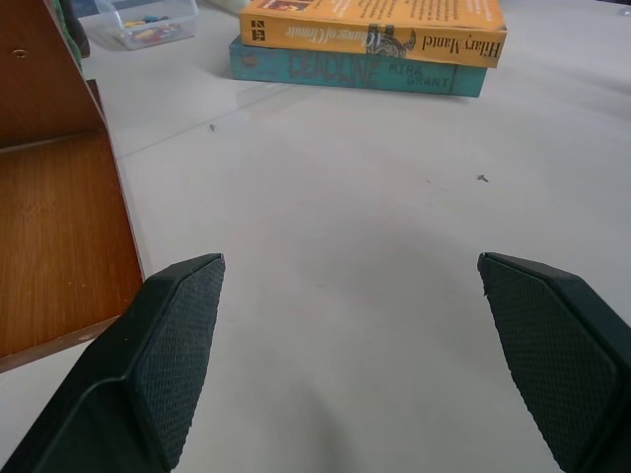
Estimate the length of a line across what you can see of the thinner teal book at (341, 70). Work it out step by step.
Real size ≈ 23.3 cm
Edge pixels: (230, 56), (480, 89)
Size in the image = √((480 − 230)² + (89 − 56)²) = 252 px
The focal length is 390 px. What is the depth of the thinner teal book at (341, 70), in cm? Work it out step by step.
Depth = focal length × real size ÷ size in the image = 390 × 23.3 ÷ 252 = 36.1 cm
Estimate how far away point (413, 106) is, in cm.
33.8
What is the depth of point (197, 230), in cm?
22.5
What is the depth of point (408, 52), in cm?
33.2
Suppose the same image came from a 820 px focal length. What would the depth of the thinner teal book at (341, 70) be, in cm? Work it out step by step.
Depth = focal length × real size ÷ size in the image = 820 × 23.3 ÷ 252 = 75.8 cm
